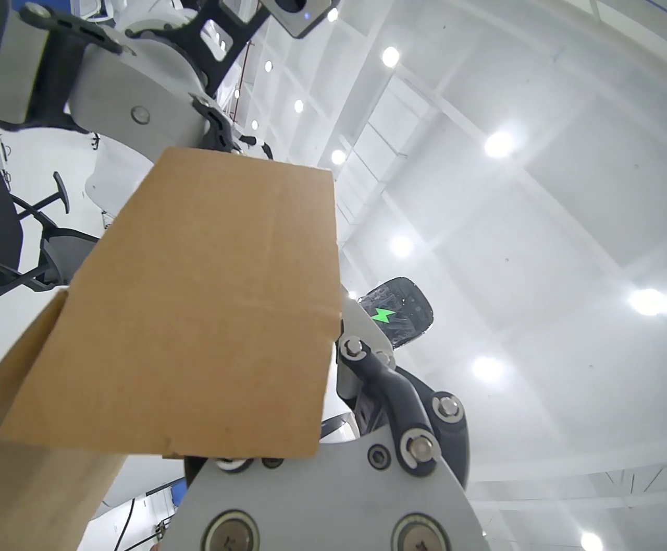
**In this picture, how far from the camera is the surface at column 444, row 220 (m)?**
about 5.106 m

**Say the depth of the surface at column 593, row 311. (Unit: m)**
about 3.612 m

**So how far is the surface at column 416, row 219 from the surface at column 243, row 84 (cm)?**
about 625.8 cm

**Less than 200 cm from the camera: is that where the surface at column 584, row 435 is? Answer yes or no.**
no

